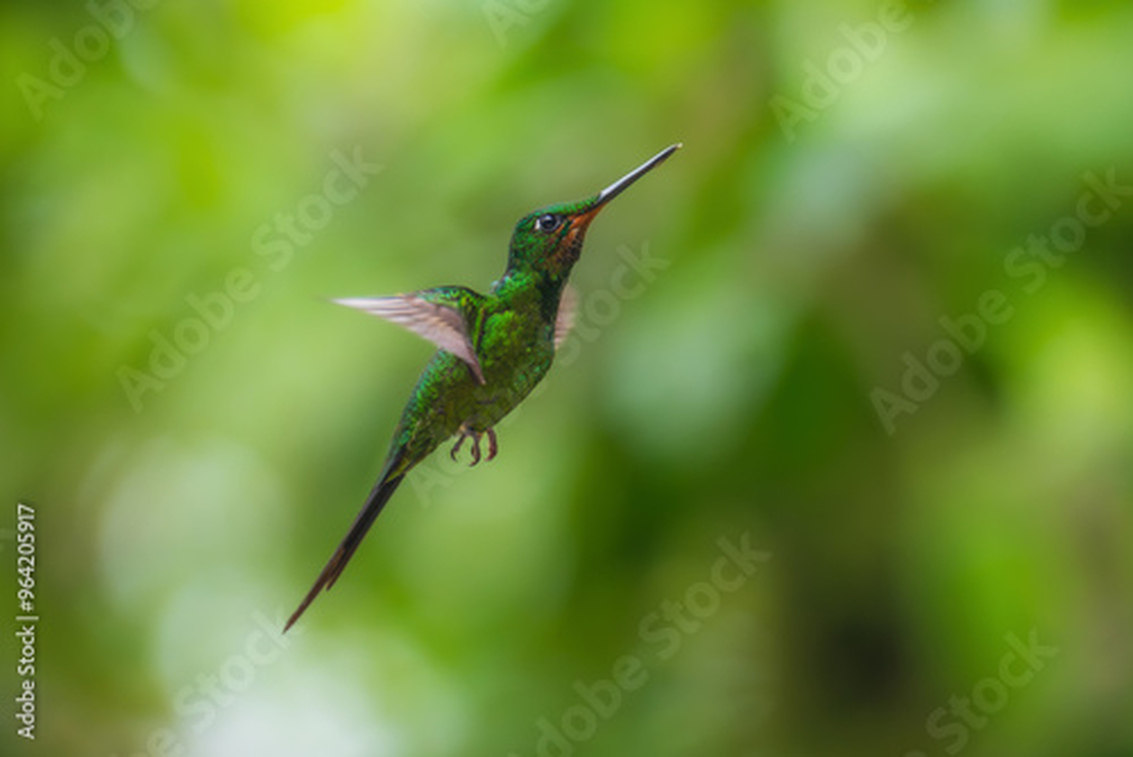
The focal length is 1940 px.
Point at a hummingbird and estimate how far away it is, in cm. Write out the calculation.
Pixel: (479, 347)
Endpoints: (284, 628), (678, 143)
Span in pixels = sqrt((678 - 284)^2 + (628 - 143)^2) = 625 px
Real span: about 14.5 cm
Depth = focal length * real span / span in pixels = 1940 * 14.5 / 625 = 45.0 cm
